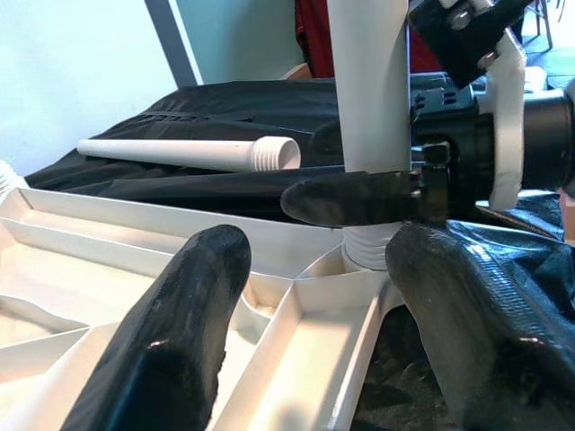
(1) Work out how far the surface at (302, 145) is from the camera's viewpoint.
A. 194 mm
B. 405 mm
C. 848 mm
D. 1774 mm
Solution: B
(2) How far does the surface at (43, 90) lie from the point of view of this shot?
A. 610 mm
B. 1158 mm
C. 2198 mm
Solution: A
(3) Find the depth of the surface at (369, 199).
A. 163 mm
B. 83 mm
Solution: A
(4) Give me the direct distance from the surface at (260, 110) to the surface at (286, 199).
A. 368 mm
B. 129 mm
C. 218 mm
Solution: A
